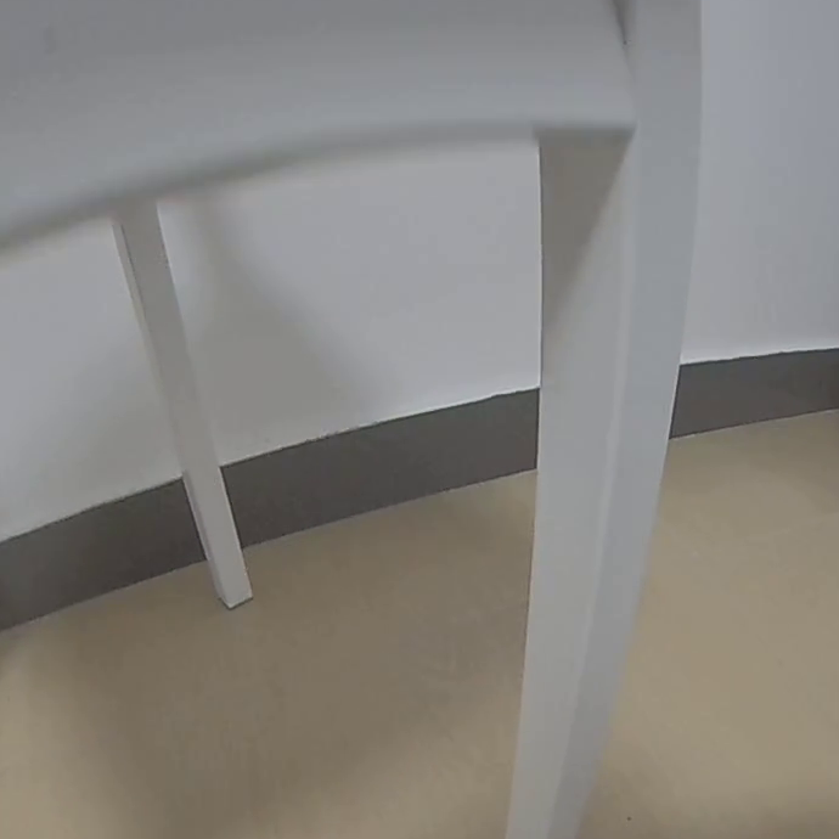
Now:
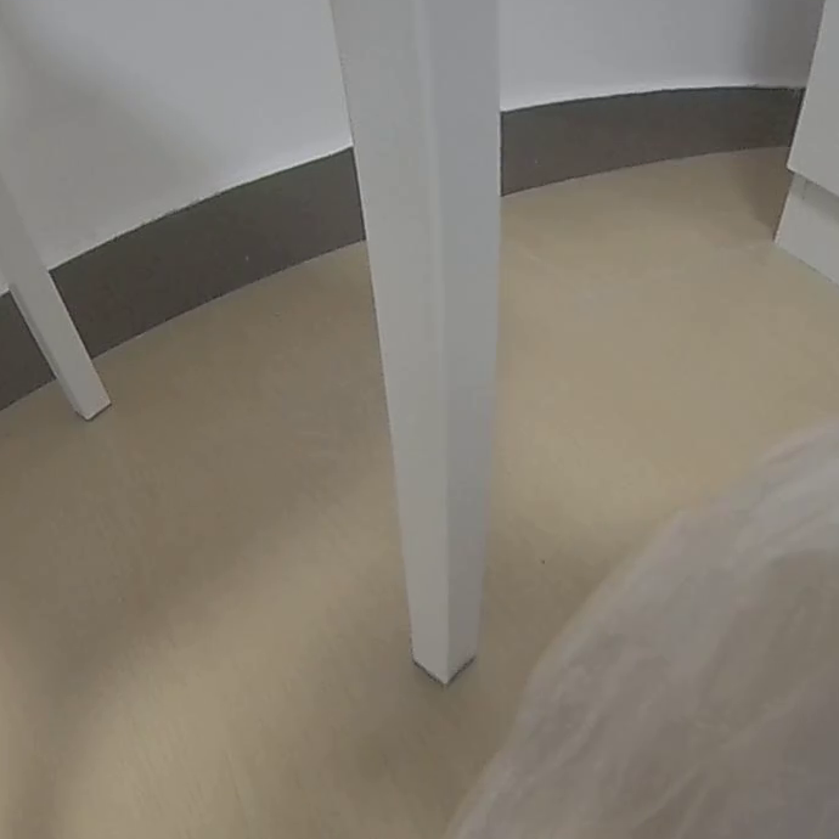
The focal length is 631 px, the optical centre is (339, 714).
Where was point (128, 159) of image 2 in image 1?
[304, 380]
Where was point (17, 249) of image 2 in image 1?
[196, 442]
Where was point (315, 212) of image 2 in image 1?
[462, 450]
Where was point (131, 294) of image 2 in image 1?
[286, 497]
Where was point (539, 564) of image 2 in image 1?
[623, 819]
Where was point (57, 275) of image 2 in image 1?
[227, 470]
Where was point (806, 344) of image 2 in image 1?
out of view
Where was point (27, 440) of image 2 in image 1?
[169, 611]
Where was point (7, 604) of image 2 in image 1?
[129, 764]
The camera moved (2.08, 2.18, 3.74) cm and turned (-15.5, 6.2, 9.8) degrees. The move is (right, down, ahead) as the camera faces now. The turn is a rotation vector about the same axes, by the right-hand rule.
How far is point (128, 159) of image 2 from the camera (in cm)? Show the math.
Same point in image 1: (304, 380)
Lens distortion: too large to triangulate
Estimated depth: about 38.0 cm
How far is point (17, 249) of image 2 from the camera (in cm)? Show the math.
Same point in image 1: (196, 442)
Lens distortion: too large to triangulate
Estimated depth: about 33.3 cm
